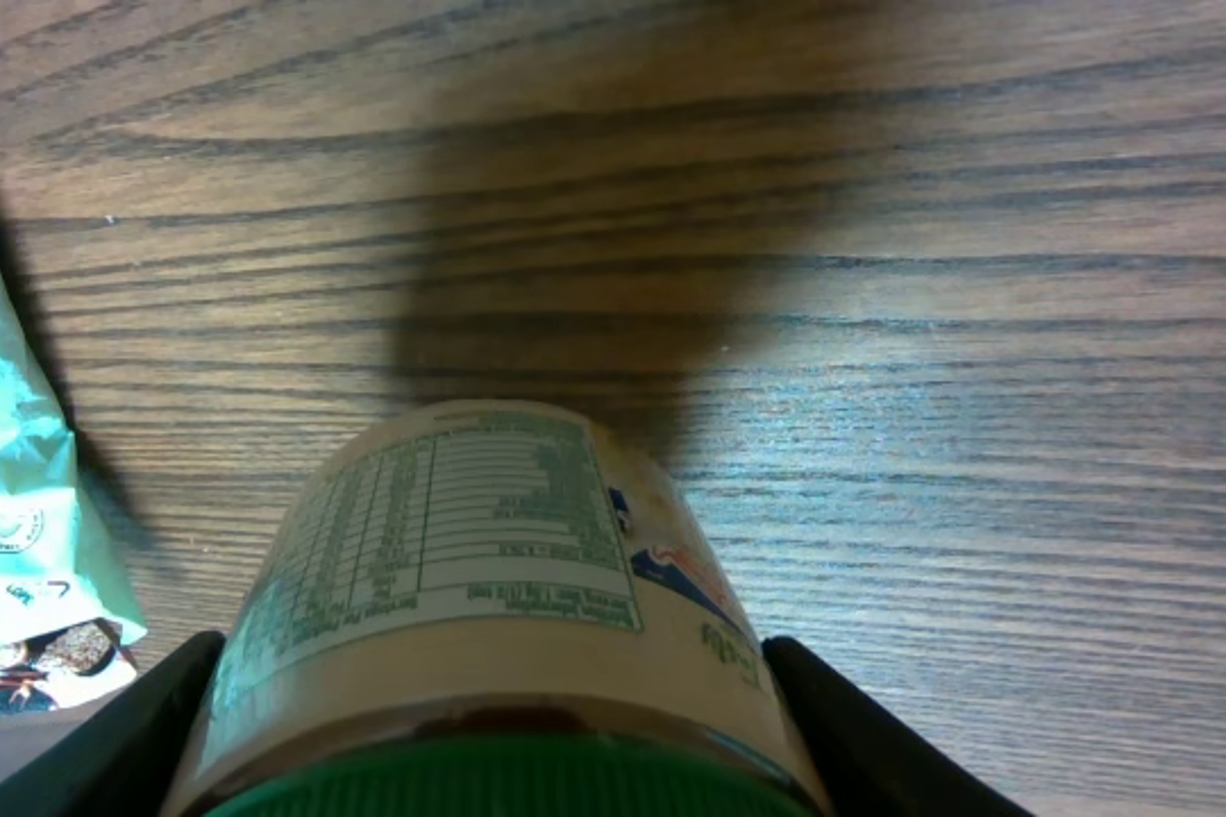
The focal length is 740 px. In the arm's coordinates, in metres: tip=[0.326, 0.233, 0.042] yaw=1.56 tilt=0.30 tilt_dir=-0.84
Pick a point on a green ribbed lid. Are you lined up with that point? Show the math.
Green ribbed lid: at (446, 775)
Going straight down, the gripper lands at: (578, 444)
Offset right in the image ~ 0.001 m
Offset up in the image ~ 0.027 m, ignoring height (the point only appears below the landing spot because of the viewpoint)
Image right, in the arm's axes = (cos(yaw), sin(yaw)) = (cos(1.56), sin(1.56)) = (0.011, 1.000)
Image up, in the arm's axes = (-sin(yaw), cos(yaw)) = (-1.000, 0.011)
Move = offset right * image right + offset up * image up = 0.001 * (0.011, 1.000) + 0.027 * (-1.000, 0.011) = (-0.027, 0.001) m
Target = tip + move = (0.326, 0.233) + (-0.027, 0.001) = (0.299, 0.234) m
Distance to move = sqrt((-0.027)**2 + 0.001**2) = 0.027 m
Lined up (within 0.02 m)? 0.027 >= 0.02, so no
